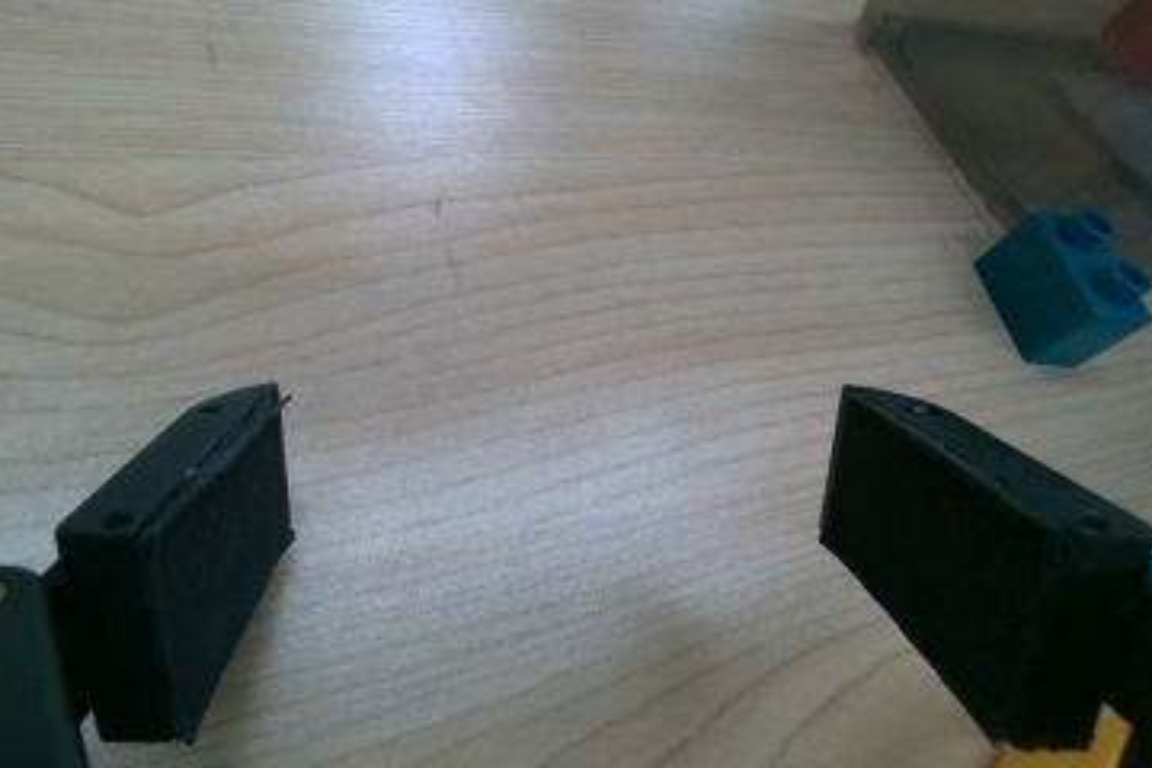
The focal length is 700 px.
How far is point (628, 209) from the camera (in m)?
0.16
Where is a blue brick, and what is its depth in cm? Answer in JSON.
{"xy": [1067, 286], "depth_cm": 15.4}
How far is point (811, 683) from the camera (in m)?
0.11
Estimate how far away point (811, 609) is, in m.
0.12
